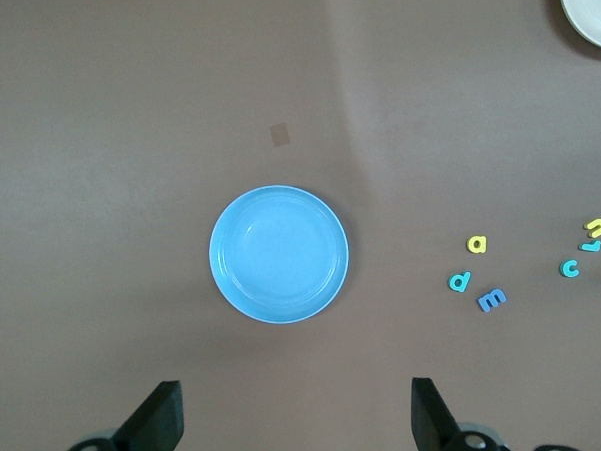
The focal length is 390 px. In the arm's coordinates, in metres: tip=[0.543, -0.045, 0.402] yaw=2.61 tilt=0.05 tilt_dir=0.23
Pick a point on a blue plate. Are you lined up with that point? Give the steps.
Blue plate: pixel (278, 254)
Spot straight below the gripper: (326, 249)
Gap right in the image: about -0.070 m
Gap up in the image: about -0.007 m
Image right, in the arm's axes = (cos(yaw), sin(yaw)) = (cos(2.61), sin(2.61)) = (-0.862, 0.507)
Image up, in the arm's axes = (-sin(yaw), cos(yaw)) = (-0.507, -0.862)
Move = gap right * image right + gap up * image up = -0.070 * (-0.862, 0.507) + (-0.007) * (-0.507, -0.862) = (0.064, -0.029) m
Target = tip + move = (0.543, -0.045) + (0.064, -0.029) = (0.607, -0.074) m
Distance to move = sqrt(0.064^2 + (-0.029)^2) = 0.070 m
Lined up (within 0.02 m)? 0.070 >= 0.02, so no
